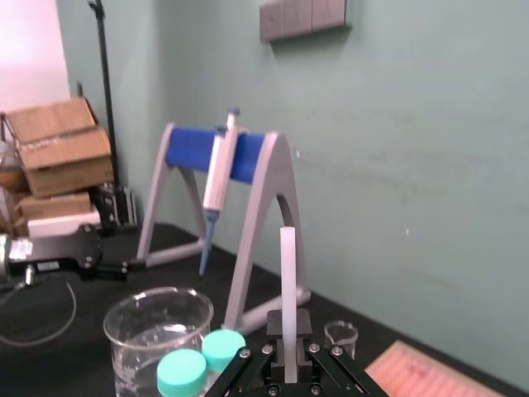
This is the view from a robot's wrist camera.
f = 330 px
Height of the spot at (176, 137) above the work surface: 25.0 centimeters
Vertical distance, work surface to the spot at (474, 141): 25.6 centimeters
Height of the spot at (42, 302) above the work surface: 0.0 centimeters
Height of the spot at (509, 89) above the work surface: 34.3 centimeters
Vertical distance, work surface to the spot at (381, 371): 5.1 centimeters
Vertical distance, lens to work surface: 29.4 centimeters
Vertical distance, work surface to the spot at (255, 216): 16.6 centimeters
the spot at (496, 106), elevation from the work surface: 31.7 centimeters
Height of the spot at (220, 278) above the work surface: 0.0 centimeters
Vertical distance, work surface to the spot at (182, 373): 12.3 centimeters
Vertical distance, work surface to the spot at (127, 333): 9.2 centimeters
